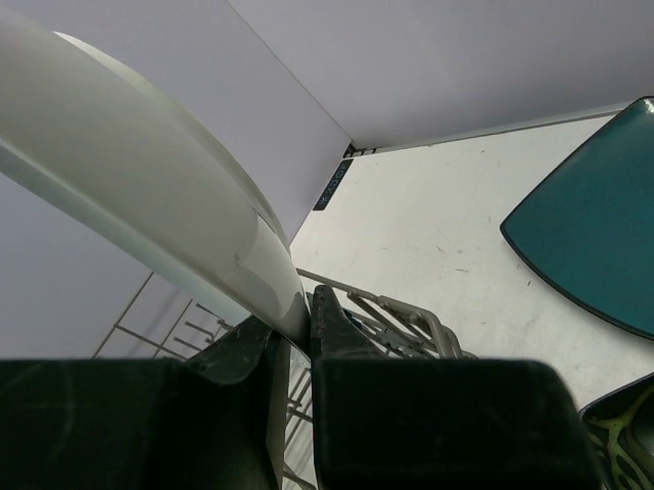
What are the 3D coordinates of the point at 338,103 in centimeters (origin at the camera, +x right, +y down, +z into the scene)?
(3.2, -24.0, 66.2)

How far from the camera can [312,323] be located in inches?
4.11

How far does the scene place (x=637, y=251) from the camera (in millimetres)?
288

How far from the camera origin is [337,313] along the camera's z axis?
11.0 centimetres

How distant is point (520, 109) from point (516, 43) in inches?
3.59

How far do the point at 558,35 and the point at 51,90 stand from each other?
0.472 m

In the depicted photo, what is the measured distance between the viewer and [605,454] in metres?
0.232

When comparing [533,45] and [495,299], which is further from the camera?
[533,45]

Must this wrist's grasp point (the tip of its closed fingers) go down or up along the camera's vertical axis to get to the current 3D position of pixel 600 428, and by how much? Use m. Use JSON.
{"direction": "down", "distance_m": 0.092}

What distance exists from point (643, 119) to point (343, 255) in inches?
13.59

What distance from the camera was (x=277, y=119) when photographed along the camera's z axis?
0.646m

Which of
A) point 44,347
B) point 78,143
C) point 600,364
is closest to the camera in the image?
point 78,143

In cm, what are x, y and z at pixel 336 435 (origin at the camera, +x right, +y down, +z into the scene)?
(0.1, 1.4, 3.1)

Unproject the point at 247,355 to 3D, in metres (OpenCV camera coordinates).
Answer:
(-0.015, 0.022, 0.082)

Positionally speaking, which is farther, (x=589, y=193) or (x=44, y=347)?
(x=44, y=347)

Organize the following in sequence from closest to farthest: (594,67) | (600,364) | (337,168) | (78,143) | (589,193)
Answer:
(78,143)
(600,364)
(589,193)
(594,67)
(337,168)

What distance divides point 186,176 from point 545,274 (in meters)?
0.320

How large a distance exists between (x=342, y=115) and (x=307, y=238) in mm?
222

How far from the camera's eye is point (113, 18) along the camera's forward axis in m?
0.501

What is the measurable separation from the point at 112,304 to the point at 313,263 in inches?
10.92

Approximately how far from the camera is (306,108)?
0.675m

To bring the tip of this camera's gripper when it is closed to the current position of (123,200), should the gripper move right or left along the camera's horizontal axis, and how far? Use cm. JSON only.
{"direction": "left", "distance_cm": 3.1}

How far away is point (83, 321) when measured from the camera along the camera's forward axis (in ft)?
1.668

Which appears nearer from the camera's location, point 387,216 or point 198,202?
point 198,202

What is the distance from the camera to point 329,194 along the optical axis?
677mm

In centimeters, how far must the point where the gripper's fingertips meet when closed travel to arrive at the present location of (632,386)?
22.4

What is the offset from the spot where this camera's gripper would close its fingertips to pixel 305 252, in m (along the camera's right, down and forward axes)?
(-0.017, -0.011, 0.476)
